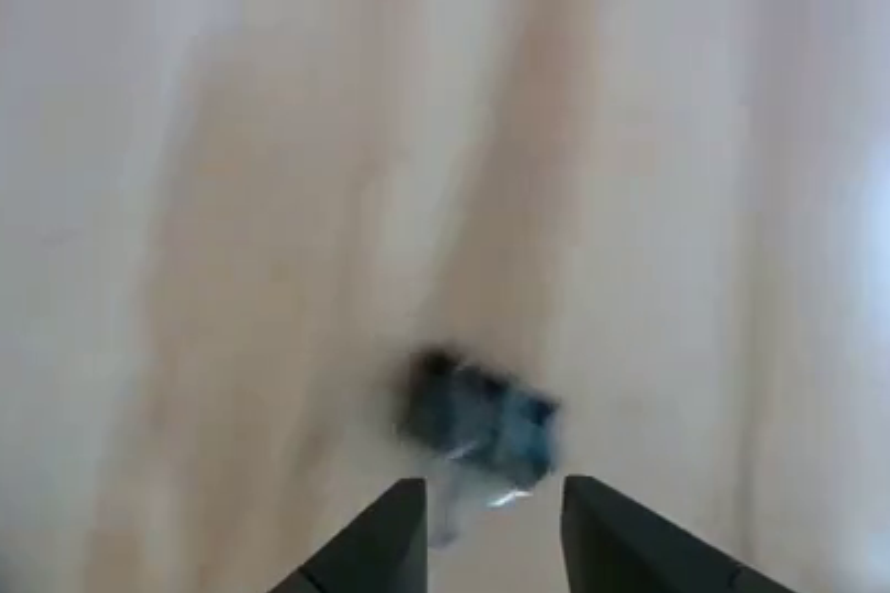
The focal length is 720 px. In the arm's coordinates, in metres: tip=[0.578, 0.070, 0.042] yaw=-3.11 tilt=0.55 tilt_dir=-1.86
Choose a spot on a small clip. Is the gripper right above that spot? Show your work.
Small clip: at (479, 419)
Where the gripper would land: (446, 516)
Offset right in the image ≈ 0.005 m
Offset up in the image ≈ 0.020 m
Image right, in the arm's axes = (cos(yaw), sin(yaw)) = (cos(-3.11), sin(-3.11)) = (-1.000, -0.032)
Image up, in the arm's axes = (-sin(yaw), cos(yaw)) = (0.032, -1.000)
Move = offset right · image right + offset up · image up = 0.005 · (-1.000, -0.032) + 0.020 · (0.032, -1.000) = (-0.004, -0.020) m
New position = tip + move = (0.578, 0.070) + (-0.004, -0.020) = (0.574, 0.050) m
Distance to move = √((-0.004)² + (-0.020)²) = 0.02040 m
Lined up (within 0.02 m)? 0.02040 ≥ 0.02, so no
